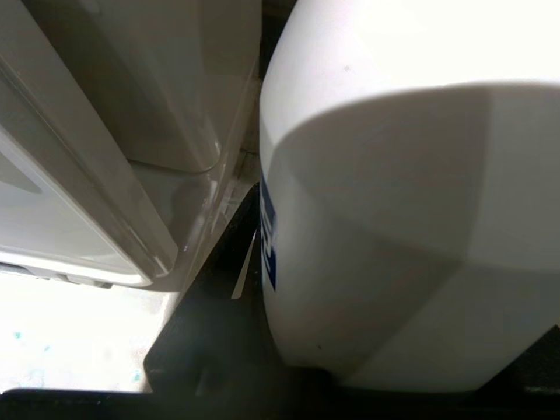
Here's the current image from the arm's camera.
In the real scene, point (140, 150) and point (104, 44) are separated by 104 mm, point to point.
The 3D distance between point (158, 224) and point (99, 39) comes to 105 mm.
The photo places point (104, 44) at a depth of 171 mm.
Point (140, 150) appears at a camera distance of 268 mm.
